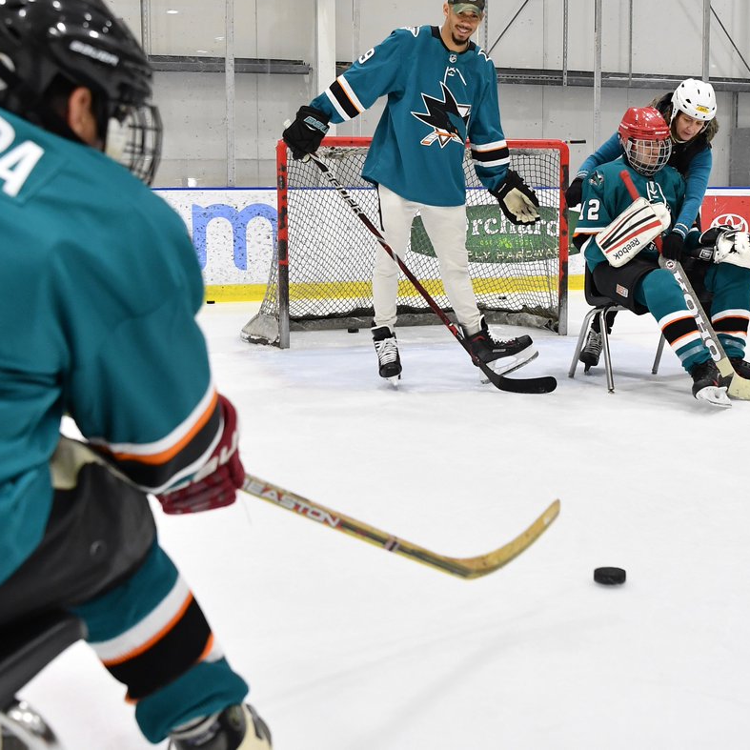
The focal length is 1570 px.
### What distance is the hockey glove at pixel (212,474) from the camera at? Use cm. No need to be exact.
About 263 cm.

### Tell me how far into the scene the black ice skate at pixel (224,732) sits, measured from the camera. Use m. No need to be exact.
About 2.53 m.

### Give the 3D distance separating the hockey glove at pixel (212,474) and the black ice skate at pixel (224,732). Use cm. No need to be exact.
About 42 cm.

